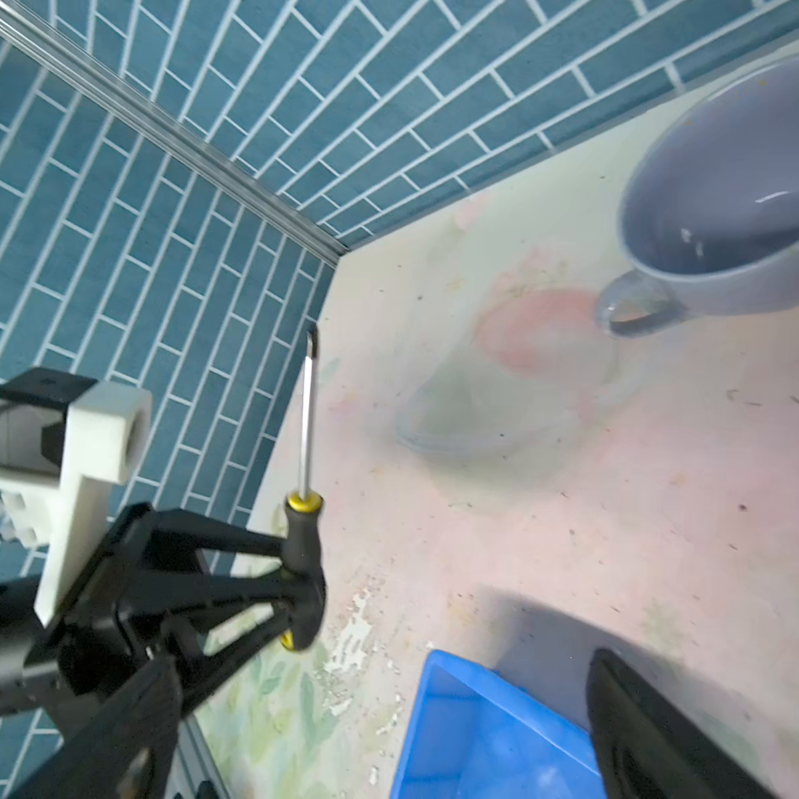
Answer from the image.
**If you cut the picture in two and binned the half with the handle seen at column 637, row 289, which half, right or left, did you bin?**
right

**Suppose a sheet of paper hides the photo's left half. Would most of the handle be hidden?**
no

